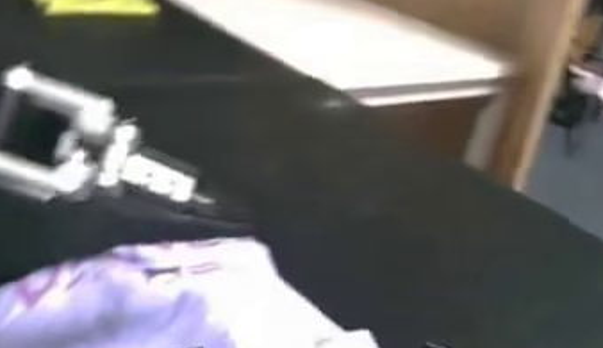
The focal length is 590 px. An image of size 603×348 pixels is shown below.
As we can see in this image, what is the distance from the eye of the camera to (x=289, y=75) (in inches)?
34.78

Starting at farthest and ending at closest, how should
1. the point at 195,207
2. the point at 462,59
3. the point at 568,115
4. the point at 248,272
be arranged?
the point at 568,115, the point at 462,59, the point at 248,272, the point at 195,207

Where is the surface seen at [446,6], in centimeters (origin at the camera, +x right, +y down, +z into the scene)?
(39.8, -45.8, 166.2)

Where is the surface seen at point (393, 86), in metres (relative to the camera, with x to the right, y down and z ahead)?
(0.155, -0.147, 1.019)

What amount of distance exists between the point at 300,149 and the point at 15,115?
44.9cm

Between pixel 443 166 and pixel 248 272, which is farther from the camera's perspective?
pixel 443 166

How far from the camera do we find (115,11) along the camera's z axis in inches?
42.65

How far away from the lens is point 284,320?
0.34 meters

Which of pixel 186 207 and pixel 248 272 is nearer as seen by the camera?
pixel 186 207

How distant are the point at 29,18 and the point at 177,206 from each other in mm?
878

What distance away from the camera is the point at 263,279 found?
37.2 centimetres

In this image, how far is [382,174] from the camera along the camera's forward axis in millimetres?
626

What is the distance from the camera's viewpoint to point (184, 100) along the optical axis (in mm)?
731

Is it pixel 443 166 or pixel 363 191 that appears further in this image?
pixel 443 166

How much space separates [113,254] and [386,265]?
21.7 centimetres

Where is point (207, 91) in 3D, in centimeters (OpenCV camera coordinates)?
(-12.2, -10.5, 76.9)

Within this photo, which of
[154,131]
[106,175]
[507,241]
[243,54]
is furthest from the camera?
[243,54]

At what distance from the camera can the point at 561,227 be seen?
1.881 feet

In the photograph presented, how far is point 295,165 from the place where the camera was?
24.15 inches

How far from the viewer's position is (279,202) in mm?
537

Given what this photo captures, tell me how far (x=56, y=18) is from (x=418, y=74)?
0.63m

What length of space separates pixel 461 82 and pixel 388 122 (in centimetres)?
42.5

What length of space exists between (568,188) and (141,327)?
9.184ft
